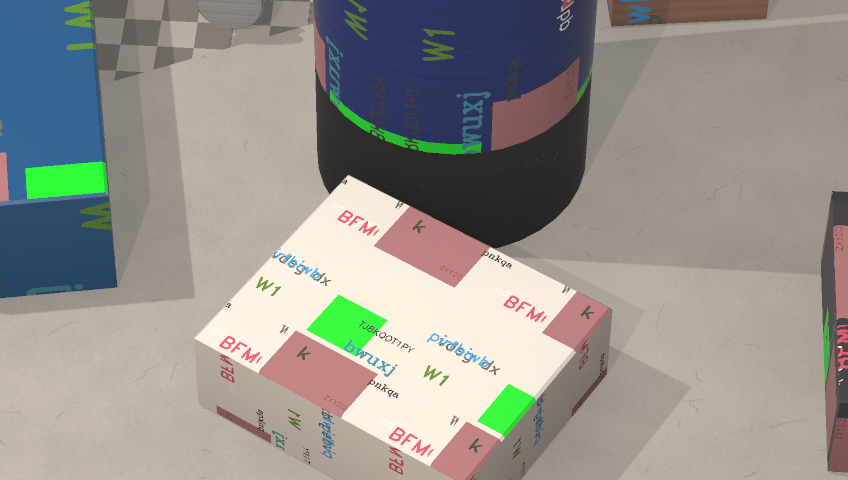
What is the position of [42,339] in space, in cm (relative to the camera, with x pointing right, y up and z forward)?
(-10.2, -2.7, 82.4)

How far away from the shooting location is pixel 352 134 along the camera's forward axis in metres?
0.83

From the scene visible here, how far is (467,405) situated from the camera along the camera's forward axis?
0.78 metres

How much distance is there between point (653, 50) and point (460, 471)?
0.19 meters

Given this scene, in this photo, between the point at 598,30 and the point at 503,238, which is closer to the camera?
the point at 503,238

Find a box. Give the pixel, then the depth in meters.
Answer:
(401, 348), 0.787 meters

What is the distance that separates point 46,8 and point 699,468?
22.2 cm

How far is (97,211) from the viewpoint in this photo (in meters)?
0.81

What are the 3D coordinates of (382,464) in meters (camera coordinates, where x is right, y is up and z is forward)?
(-0.010, -0.056, 0.775)

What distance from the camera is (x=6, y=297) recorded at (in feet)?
2.73

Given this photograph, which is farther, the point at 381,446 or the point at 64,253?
the point at 64,253

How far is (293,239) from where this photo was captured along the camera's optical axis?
0.81 metres

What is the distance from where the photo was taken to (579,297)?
798 millimetres

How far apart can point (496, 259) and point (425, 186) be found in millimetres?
33

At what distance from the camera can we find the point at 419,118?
807mm

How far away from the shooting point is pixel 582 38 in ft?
2.66
